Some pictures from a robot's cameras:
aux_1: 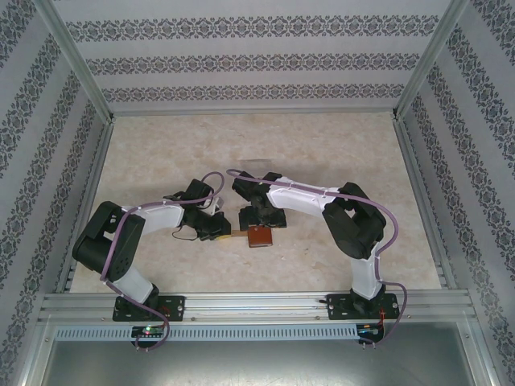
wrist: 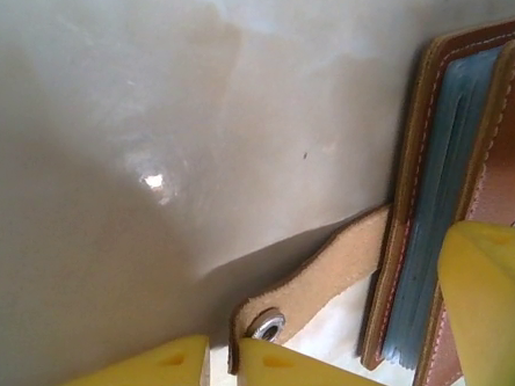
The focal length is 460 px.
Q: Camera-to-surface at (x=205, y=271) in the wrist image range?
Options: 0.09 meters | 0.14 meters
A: 0.09 meters
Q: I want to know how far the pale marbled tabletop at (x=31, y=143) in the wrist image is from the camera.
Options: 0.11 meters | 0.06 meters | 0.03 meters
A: 0.06 meters
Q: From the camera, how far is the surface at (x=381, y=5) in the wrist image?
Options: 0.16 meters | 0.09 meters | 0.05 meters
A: 0.09 meters
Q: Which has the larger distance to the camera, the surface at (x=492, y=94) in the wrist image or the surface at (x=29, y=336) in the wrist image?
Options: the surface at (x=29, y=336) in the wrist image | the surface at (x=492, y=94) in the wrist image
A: the surface at (x=492, y=94) in the wrist image
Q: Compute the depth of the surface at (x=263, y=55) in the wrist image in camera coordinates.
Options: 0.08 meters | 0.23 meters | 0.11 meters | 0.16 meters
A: 0.08 meters
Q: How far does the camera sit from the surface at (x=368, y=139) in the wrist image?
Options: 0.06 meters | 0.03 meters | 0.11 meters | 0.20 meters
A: 0.11 meters
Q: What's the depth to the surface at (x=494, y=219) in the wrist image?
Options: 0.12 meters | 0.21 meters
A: 0.12 meters
